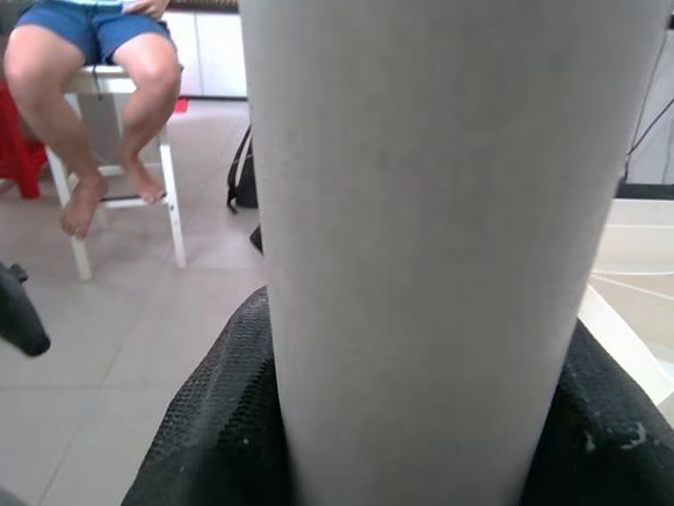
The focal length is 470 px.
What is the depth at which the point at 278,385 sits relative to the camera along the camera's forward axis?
0.061 m

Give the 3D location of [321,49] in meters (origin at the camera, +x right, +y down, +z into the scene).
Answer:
(-0.001, -0.020, 0.045)

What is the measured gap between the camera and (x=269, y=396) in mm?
61

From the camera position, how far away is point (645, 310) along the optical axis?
286 mm

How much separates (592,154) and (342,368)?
0.035m

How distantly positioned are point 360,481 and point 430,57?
0.048 meters

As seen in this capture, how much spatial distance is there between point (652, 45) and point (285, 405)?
5.8cm

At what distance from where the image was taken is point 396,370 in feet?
0.170

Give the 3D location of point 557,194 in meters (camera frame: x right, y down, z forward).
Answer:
(0.023, -0.006, 0.049)

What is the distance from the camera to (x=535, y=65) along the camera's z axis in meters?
0.042

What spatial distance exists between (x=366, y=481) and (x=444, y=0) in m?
0.053

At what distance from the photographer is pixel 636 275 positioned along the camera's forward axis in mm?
306

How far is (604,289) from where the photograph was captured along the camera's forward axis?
29.7cm

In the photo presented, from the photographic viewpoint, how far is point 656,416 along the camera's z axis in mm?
58
